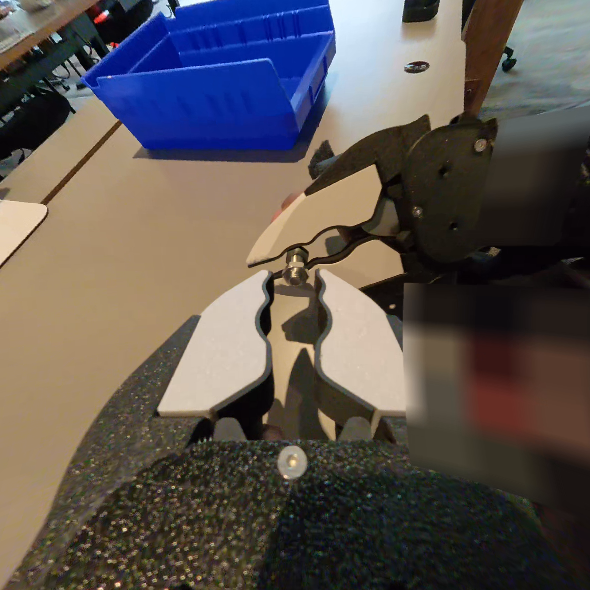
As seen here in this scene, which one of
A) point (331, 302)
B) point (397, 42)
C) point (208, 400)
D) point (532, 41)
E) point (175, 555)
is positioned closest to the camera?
point (175, 555)

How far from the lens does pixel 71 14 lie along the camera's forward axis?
4.356 ft

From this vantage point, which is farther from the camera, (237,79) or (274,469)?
(237,79)

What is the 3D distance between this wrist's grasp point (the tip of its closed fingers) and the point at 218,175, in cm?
27.7

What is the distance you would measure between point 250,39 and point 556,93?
1.991 meters

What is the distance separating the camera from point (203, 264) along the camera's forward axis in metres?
0.275

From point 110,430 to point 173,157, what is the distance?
1.439 feet

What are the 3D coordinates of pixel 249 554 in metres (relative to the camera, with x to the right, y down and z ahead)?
(-0.007, 0.041, 0.039)

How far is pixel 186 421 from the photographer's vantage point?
2.40 inches

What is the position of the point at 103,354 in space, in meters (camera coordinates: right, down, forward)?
(-0.190, 0.059, 0.246)

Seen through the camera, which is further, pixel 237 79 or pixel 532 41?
pixel 532 41

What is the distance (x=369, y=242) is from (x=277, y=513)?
133 millimetres

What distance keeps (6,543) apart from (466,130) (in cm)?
40.8

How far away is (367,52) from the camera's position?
42.4 centimetres

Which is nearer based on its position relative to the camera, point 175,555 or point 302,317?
point 175,555

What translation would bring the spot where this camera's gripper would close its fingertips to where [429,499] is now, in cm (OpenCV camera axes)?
(2.5, 4.7, -9.9)

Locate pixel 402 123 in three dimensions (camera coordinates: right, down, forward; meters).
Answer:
(0.139, -0.222, 0.320)

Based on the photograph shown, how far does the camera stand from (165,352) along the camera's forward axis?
7.9 cm

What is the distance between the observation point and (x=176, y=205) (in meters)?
0.333

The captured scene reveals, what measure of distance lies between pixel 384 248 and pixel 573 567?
0.195m

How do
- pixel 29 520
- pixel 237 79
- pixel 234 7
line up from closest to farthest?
pixel 29 520
pixel 237 79
pixel 234 7

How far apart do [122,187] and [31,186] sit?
0.676ft

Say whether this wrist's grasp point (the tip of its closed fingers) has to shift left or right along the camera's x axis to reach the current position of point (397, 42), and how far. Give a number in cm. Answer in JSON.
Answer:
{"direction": "right", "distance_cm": 17.4}

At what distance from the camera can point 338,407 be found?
7.0cm

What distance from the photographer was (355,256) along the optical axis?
0.490 feet

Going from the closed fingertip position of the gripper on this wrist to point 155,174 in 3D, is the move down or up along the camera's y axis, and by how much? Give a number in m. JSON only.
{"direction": "up", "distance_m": 0.173}

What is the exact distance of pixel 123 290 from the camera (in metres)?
0.280
